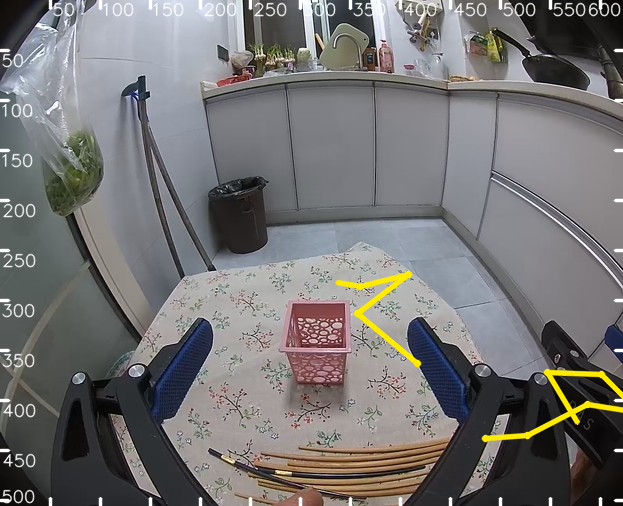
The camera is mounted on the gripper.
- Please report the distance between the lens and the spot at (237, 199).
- 0.931 meters
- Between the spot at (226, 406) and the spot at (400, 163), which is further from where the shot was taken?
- The spot at (400, 163)
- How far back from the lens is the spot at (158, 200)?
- 0.549 meters
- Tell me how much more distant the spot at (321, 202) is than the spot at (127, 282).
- 0.843 meters
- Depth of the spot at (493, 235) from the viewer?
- 0.762 meters
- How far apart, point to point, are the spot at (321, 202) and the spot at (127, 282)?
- 0.999 meters
